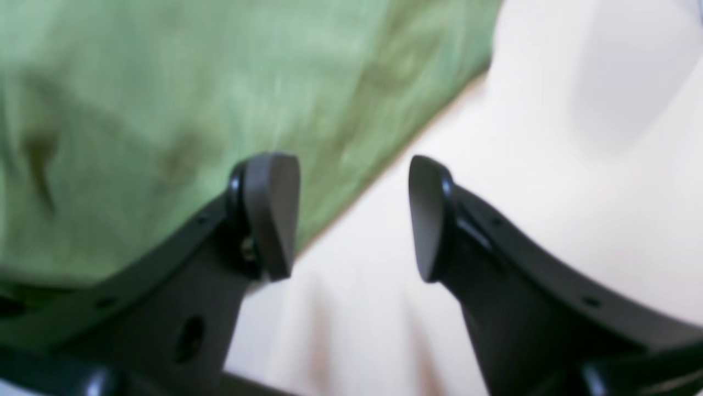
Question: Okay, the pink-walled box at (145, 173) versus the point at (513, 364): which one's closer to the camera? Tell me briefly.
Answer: This image doesn't seem to have a pink-walled box in it.

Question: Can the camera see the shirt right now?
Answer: Yes.

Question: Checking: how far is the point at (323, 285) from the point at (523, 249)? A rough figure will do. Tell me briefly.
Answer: The distance separating the point at (323, 285) and the point at (523, 249) is roughly 12 cm.

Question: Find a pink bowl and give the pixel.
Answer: I can't answer that: there isn't a pink bowl in the photo.

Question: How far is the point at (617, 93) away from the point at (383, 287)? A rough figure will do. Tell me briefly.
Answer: The 3D distance between the point at (617, 93) and the point at (383, 287) comes to 22 cm.

